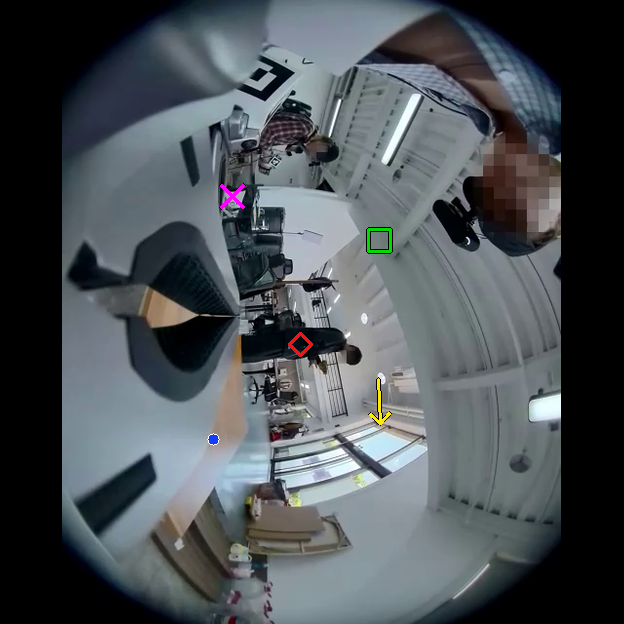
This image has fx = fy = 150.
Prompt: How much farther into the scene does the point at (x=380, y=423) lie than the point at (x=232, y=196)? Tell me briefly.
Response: Roughly 2.61m farther from the camera.

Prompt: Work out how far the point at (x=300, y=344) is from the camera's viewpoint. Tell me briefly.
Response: Roughly 1.49m.

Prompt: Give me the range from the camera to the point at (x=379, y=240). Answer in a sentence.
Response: Its depth is about 2.24m.

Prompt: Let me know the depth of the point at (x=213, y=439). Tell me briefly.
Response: Roughly 0.44m from the viewpoint.

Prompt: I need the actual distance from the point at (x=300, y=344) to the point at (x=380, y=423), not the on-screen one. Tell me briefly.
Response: About 5.89m apart.

